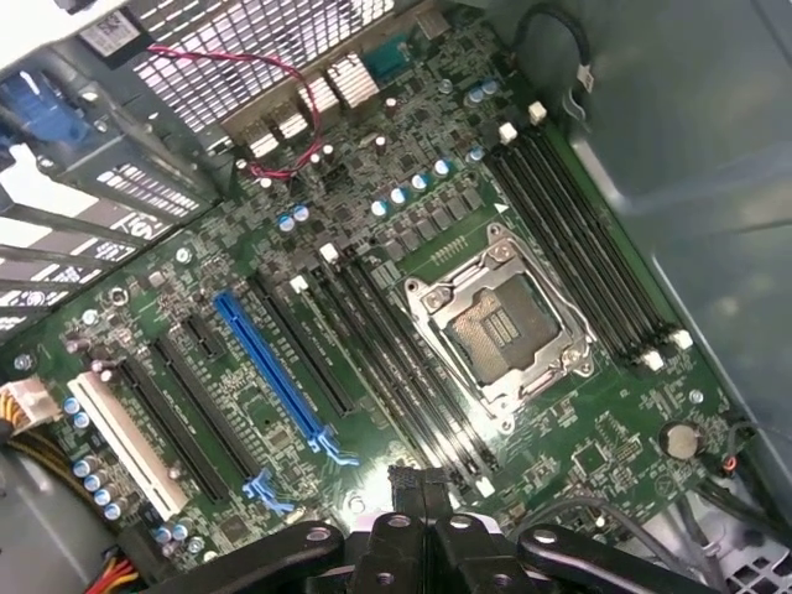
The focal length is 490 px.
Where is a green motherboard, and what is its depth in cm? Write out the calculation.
Pixel: (319, 290)
Edges: (169, 558), (607, 210)
Size in pixels = sqrt((607 - 169)^2 + (558 - 210)^2) = 559 px
Real size: about 31.1 cm
Distance = focal length * real size / size in pixels = 490 * 31.1 / 559 = 27.3 cm
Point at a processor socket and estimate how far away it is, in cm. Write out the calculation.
Pixel: (499, 321)
Edges: (448, 366), (554, 282)
Size in pixels = sqrt((554 - 448)^2 + (366 - 282)^2) = 135 px
Real size: about 7.6 cm
Distance = focal length * real size / size in pixels = 490 * 7.6 / 135 = 27.6 cm
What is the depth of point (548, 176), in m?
0.276
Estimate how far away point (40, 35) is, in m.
0.114
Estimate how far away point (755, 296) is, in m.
0.225
